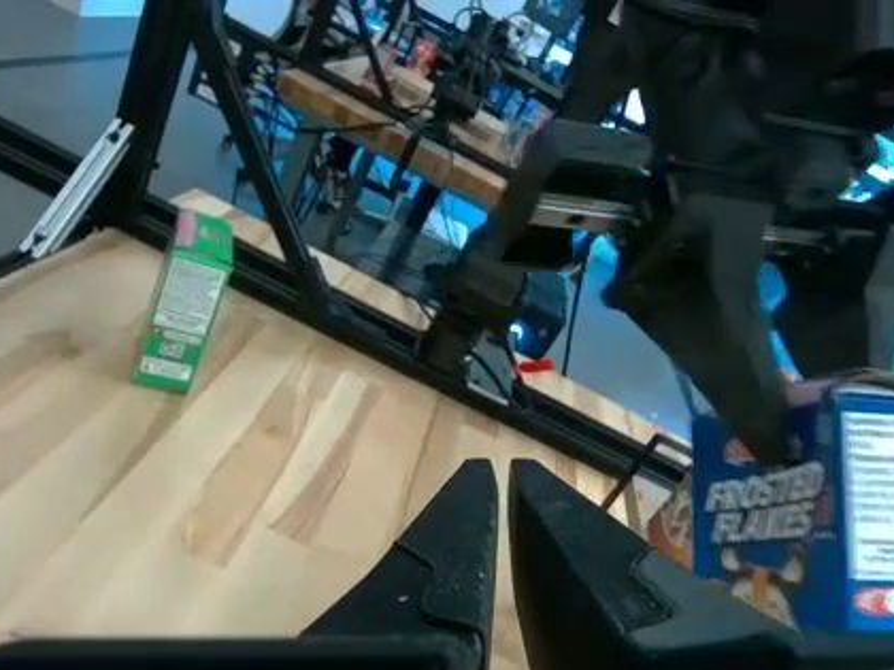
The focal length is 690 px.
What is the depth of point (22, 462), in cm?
42.6
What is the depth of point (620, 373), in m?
3.343
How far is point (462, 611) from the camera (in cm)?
6.2
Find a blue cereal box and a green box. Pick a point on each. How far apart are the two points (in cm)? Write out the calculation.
Blue cereal box: at (839, 534), depth ≈ 17.6 cm
Green box: at (201, 258), depth ≈ 48.4 cm
Offset in the image plane ≈ 30.1 cm
Depth offset = 48.4 − 17.6 = 30.8 cm
Total distance = √(offset in the image plane² + depth offset²) = √(30.1² + 30.8²) = 43.1 cm
